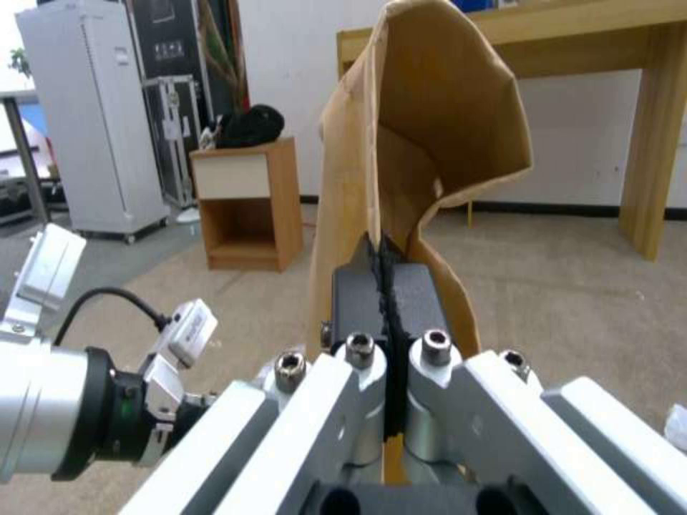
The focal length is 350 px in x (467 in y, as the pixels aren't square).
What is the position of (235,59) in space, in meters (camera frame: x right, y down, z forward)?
(-0.883, -1.190, 2.782)

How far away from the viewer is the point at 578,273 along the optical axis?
135.5 cm

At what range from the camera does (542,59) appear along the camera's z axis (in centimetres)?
160.1

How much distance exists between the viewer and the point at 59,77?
1.914 meters

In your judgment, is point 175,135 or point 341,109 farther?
point 175,135

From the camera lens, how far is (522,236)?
1.680 metres

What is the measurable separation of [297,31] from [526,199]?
5.107 feet

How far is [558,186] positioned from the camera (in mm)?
1840

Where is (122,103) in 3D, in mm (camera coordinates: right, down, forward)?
(-1290, -669, 2001)

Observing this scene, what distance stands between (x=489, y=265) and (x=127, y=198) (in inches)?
79.25

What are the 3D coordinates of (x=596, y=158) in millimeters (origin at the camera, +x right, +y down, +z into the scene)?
(1279, -375, 1753)

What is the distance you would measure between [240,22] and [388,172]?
2.492 metres

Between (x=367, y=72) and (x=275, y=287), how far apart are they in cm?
139.1

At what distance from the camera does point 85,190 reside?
6.887ft

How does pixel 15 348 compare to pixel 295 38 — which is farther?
pixel 295 38

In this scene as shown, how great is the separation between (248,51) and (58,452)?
239.9 centimetres

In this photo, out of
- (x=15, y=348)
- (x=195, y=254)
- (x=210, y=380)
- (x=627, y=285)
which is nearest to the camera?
(x=15, y=348)

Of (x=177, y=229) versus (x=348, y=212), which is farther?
(x=177, y=229)

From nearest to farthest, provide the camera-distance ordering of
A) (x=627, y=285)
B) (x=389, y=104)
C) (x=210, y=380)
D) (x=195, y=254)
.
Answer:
(x=389, y=104)
(x=210, y=380)
(x=627, y=285)
(x=195, y=254)

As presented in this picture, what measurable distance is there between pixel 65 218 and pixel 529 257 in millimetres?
3174

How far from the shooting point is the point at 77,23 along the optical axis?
1775 mm

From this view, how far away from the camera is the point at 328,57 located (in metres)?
2.127

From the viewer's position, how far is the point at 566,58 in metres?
1.569
